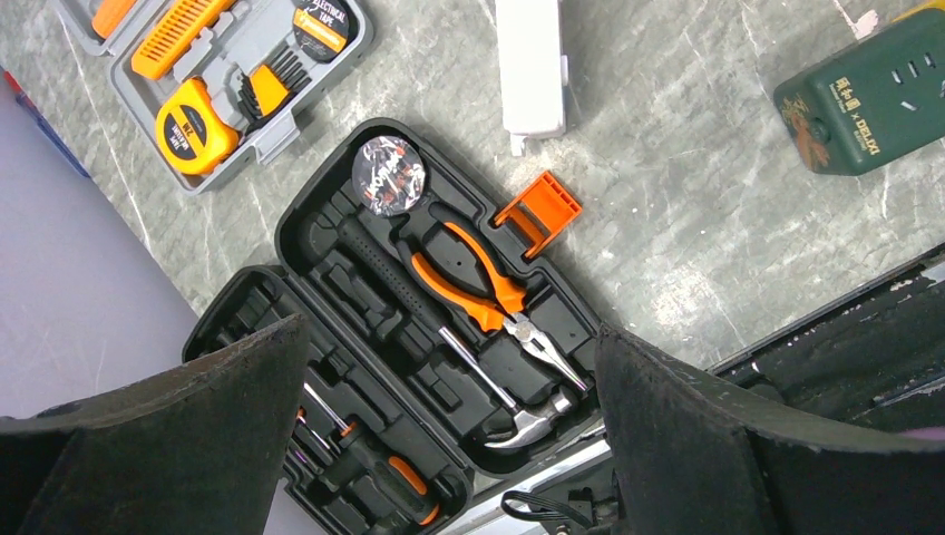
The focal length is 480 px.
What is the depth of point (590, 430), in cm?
35.6
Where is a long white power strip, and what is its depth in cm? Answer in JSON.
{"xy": [533, 64], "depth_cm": 23.8}
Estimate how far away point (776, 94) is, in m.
0.268
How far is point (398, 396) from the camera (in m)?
0.360
